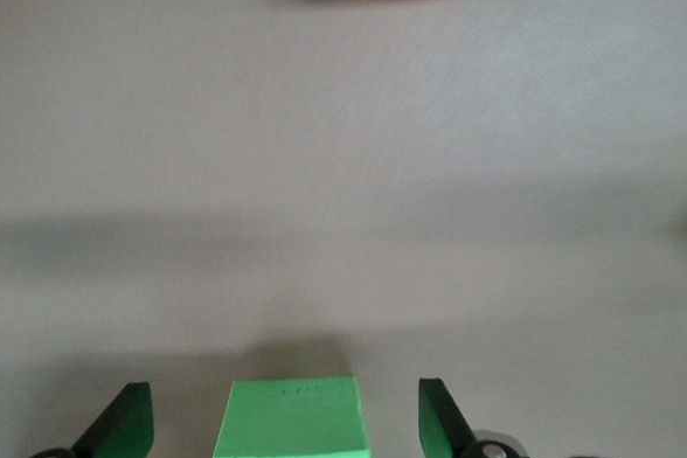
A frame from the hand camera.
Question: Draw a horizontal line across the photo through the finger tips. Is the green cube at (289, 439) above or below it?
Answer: below

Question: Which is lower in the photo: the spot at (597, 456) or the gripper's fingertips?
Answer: the spot at (597, 456)

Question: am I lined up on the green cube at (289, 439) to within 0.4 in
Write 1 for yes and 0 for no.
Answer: 0

